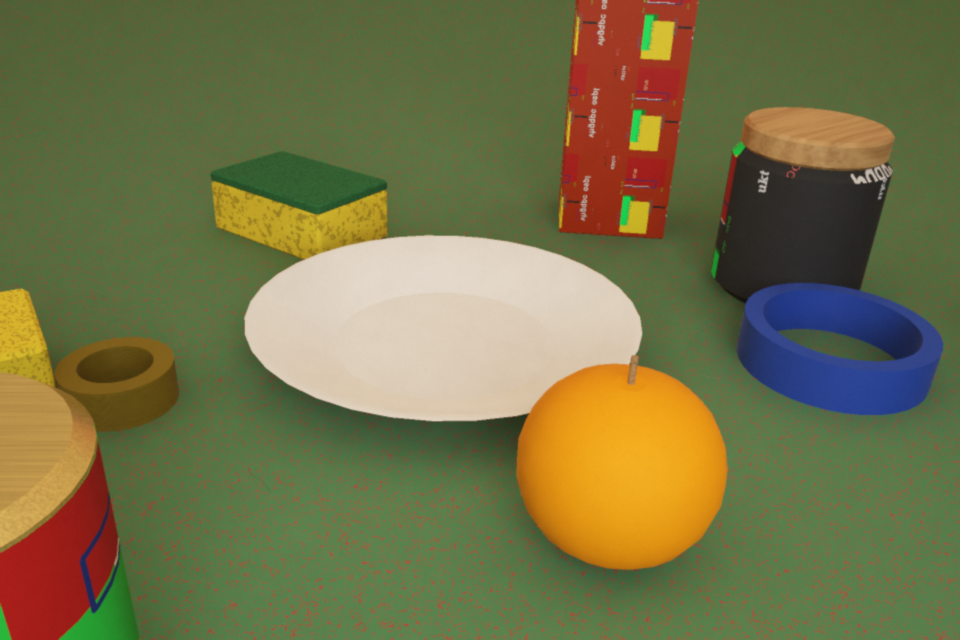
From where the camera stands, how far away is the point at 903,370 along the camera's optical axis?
38.7cm

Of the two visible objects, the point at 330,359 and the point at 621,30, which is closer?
the point at 330,359

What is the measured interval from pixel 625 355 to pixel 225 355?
0.197 metres

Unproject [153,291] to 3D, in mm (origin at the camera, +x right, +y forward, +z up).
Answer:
(-186, 483, 16)

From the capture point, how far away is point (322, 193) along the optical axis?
521 millimetres

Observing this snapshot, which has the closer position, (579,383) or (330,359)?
(579,383)

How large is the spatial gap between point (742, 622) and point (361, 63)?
923 mm

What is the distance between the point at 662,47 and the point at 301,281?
264mm

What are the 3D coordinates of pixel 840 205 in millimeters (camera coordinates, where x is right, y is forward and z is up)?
(191, 449, 61)

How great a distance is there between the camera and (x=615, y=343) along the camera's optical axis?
0.412 metres

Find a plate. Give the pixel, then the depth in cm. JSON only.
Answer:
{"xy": [438, 326], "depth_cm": 45.0}

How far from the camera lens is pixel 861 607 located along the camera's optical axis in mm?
290

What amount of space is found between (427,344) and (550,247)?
161mm

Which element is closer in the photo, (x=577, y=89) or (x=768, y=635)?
(x=768, y=635)

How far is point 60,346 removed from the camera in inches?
16.72

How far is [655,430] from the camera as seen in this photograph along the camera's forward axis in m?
0.270

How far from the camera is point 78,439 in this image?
0.179 metres

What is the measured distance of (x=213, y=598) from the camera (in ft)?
0.929
